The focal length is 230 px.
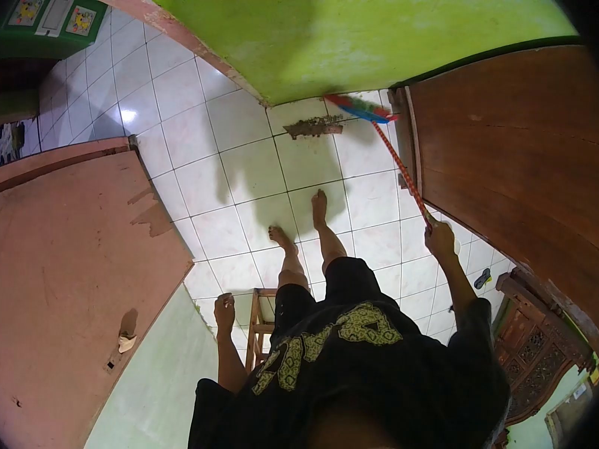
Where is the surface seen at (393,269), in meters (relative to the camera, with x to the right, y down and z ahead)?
(0.600, 0.285, 1.363)

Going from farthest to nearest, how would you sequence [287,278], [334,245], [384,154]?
[384,154] > [334,245] > [287,278]

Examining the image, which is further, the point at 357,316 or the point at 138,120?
the point at 138,120

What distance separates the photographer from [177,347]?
3.739 ft

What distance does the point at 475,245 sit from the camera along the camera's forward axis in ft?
4.230

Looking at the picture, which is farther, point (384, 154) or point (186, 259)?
point (186, 259)

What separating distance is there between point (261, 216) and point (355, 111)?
2.405 feet

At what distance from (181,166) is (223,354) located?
1.046 meters

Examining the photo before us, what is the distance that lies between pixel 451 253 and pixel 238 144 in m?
1.056

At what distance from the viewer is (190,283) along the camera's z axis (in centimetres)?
143.2

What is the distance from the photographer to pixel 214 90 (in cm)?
100.8

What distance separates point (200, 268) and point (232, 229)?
381mm

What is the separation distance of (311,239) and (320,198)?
24.0 cm

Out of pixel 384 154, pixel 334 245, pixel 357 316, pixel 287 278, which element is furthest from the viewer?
pixel 384 154

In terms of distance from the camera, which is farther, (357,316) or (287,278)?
(287,278)

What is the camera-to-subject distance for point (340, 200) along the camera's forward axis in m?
1.207

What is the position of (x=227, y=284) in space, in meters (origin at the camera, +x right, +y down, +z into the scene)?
(-0.467, 0.395, 1.420)

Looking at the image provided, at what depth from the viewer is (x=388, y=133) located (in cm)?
107.1

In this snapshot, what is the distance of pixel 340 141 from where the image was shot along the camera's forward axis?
3.642 feet

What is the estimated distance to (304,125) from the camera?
1.077 metres

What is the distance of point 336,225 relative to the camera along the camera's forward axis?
1255 millimetres

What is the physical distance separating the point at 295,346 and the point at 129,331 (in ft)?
2.537

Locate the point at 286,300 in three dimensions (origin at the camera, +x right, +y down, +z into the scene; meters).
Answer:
(-0.040, 0.241, 0.704)
